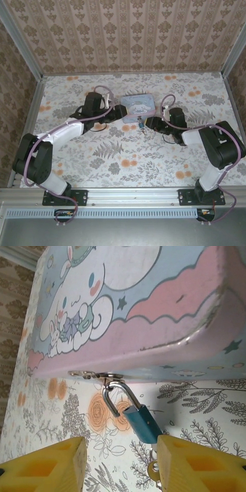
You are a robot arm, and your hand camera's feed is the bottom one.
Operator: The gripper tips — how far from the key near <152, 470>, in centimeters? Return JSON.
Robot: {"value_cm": 6.4}
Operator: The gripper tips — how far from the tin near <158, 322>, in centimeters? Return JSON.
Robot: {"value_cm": 6.0}
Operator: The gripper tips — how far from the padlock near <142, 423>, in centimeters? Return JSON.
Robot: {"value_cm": 3.5}
